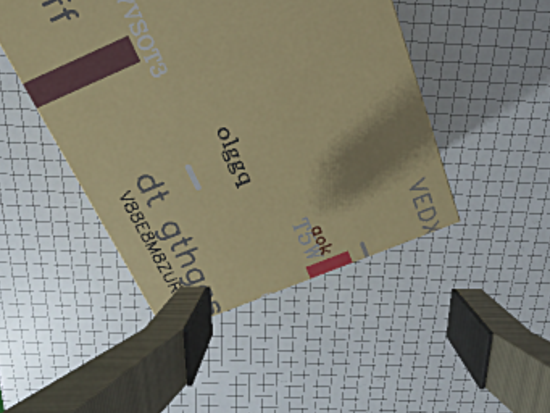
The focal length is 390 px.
does the tool need to go right to center on the box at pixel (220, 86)
1. Yes
2. No

2

Distance, please: fingertips to the spot at pixel (60, 260).
1. 14.3 centimetres
2. 9.7 centimetres
3. 21.2 centimetres

3

For alignment with the spot at pixel (373, 283), is a left correction of the hand required?
1. No
2. Yes

1

Quick one: is the spot at pixel (155, 78) leftward of the tool tip?
1. Yes
2. No

1

